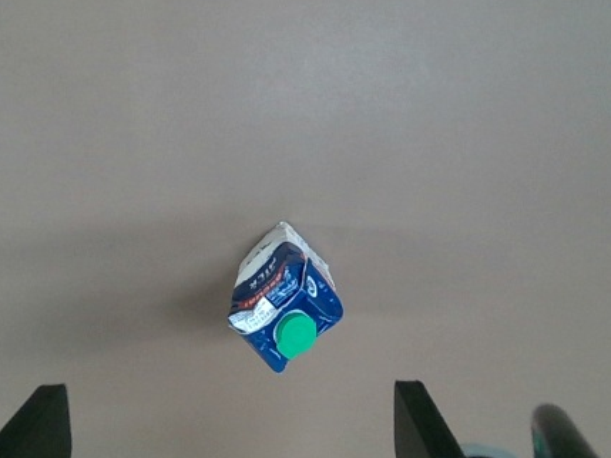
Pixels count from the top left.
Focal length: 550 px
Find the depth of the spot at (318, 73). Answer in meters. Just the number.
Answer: 0.600
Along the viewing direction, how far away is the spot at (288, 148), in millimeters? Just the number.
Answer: 612
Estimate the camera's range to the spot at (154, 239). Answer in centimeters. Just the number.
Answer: 61.8
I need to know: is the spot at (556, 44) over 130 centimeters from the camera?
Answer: nope
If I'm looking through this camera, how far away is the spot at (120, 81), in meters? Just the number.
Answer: 0.584
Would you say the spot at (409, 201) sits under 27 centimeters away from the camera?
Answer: nope
